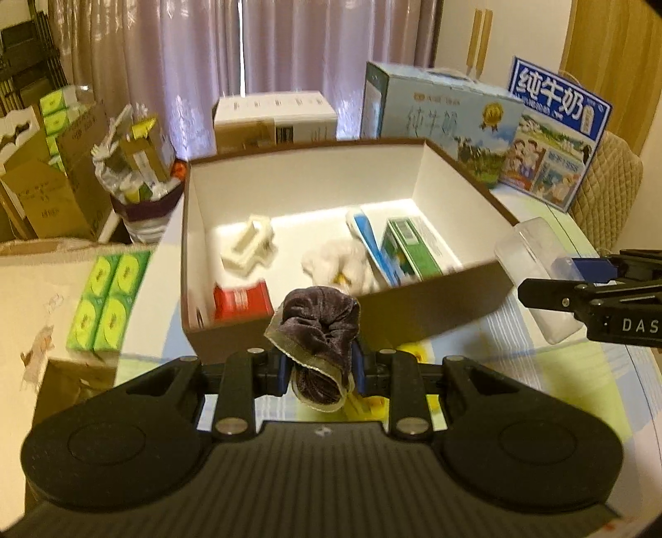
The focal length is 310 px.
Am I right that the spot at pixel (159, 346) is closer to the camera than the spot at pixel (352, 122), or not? Yep.
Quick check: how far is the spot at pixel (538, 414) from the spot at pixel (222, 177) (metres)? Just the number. 0.390
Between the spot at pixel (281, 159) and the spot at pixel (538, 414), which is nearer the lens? spot at pixel (538, 414)
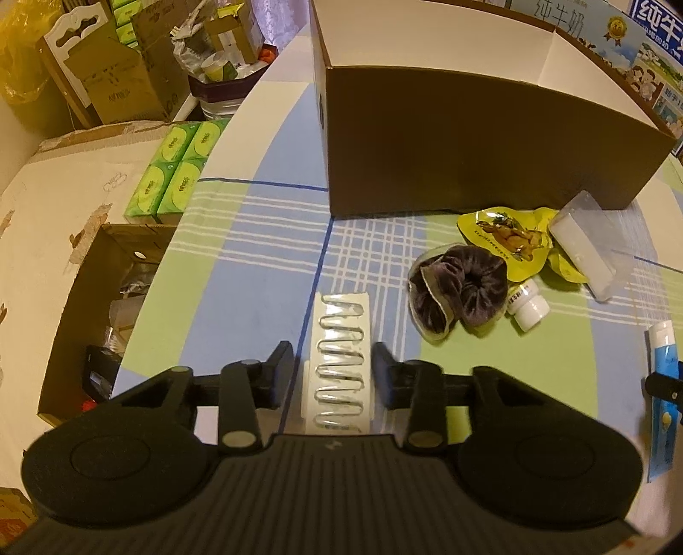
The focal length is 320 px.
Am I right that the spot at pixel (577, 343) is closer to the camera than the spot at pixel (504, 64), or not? Yep.
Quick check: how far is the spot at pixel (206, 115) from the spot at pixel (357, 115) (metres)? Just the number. 0.956
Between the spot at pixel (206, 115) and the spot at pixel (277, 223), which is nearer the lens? spot at pixel (277, 223)
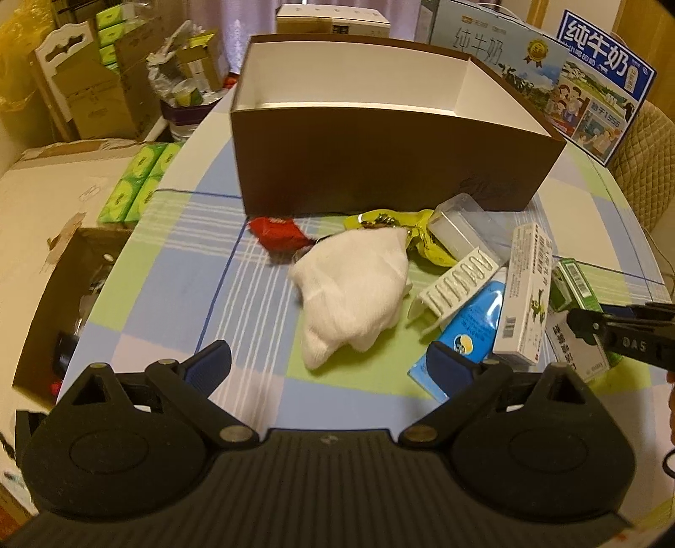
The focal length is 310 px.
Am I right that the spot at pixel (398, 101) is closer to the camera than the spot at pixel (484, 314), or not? Nope.
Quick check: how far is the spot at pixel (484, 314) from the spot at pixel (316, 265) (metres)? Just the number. 0.150
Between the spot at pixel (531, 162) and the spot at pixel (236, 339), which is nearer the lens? spot at pixel (236, 339)
